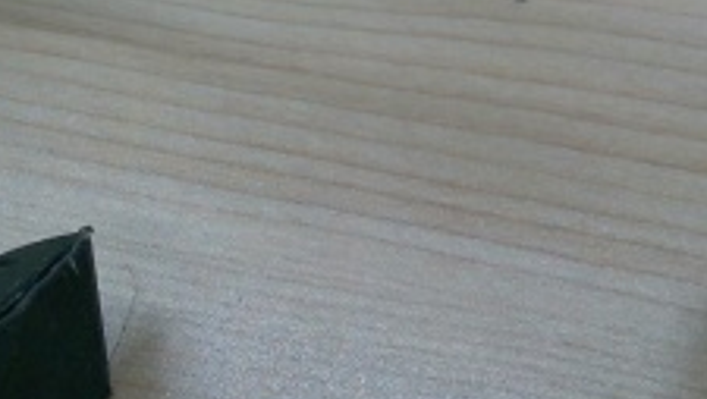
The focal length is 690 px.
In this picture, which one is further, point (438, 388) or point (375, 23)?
point (375, 23)

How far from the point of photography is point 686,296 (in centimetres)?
10.0

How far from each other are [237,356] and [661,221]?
69mm

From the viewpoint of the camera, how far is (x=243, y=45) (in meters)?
0.12

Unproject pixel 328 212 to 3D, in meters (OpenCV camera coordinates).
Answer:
(-0.004, 0.002, 0.109)

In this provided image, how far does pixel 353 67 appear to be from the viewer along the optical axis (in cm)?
12.2

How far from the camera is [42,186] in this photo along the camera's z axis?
113mm

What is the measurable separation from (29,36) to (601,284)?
0.11m

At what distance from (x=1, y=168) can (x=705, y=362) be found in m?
0.11

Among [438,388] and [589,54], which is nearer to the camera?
[438,388]

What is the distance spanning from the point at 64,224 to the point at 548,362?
0.08 metres

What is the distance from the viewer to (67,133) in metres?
0.12

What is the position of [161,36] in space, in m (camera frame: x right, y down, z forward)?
(-0.035, -0.030, 0.127)

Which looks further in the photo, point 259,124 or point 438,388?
point 259,124

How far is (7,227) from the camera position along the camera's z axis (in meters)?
0.11

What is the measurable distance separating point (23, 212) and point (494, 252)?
0.07m

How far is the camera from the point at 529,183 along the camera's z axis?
0.362ft

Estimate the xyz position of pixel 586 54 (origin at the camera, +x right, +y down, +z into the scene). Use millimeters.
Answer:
(42, -26, 122)

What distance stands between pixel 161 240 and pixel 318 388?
34 millimetres

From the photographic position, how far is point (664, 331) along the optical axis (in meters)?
0.10

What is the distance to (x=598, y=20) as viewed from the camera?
12.6 cm
